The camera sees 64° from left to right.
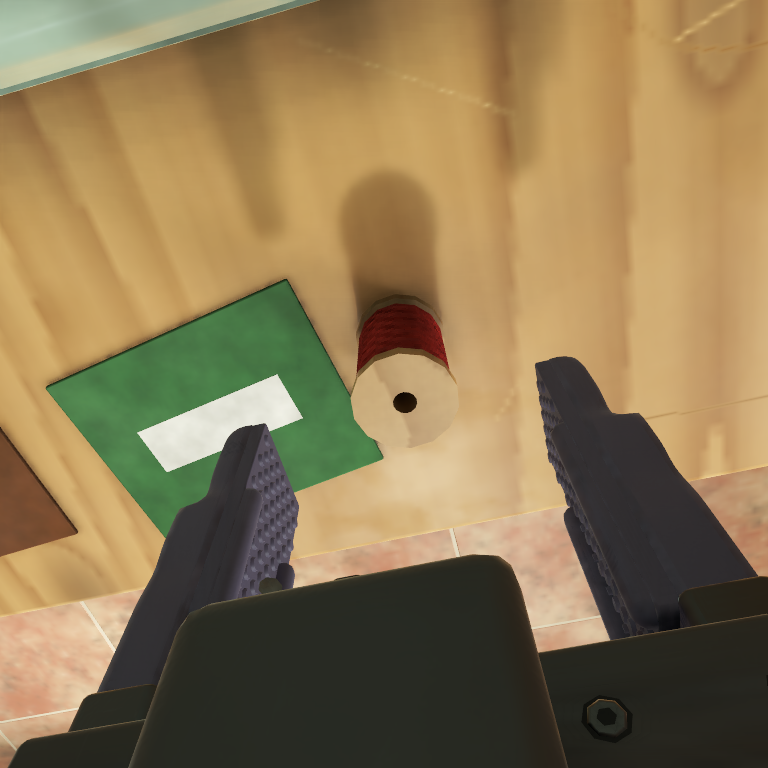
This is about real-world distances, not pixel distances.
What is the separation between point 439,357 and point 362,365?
23 millimetres

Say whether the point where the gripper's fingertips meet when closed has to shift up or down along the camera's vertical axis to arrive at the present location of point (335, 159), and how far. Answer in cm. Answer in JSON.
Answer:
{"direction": "up", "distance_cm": 8.3}

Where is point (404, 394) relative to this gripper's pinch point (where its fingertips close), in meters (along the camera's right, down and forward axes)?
(0.000, -0.011, 0.029)

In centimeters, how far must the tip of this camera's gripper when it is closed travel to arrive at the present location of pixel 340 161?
9.1

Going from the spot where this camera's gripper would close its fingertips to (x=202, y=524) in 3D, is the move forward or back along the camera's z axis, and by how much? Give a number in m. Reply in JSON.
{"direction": "back", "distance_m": 0.036}

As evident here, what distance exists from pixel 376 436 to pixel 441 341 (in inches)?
1.58

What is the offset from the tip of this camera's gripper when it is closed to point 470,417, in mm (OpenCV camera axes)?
(26, -1, 76)

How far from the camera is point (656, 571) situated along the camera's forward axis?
8.7 cm

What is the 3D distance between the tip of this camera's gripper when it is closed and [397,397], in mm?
28

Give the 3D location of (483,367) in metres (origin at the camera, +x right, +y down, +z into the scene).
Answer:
(0.036, -0.006, 0.224)

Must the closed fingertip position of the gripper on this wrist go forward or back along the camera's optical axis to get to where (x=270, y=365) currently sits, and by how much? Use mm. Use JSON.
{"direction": "forward", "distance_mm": 63}

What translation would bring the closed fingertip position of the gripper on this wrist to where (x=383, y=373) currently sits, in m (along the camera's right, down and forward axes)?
(-0.007, -0.017, 0.014)

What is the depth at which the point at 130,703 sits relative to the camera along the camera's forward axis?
8.7cm

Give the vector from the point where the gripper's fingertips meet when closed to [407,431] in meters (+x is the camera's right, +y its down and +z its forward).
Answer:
(0.000, 0.000, 0.023)

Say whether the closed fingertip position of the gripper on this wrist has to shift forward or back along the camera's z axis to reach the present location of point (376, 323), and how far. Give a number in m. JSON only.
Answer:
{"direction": "forward", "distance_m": 0.041}

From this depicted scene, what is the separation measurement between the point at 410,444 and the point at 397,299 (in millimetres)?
53

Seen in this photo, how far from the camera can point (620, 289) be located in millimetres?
211

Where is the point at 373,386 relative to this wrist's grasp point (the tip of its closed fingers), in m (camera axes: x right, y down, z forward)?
(-0.009, -0.013, 0.016)

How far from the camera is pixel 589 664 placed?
6.6 cm

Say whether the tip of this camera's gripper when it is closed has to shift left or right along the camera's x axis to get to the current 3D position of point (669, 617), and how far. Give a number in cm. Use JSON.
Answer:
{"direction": "right", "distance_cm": 3.1}
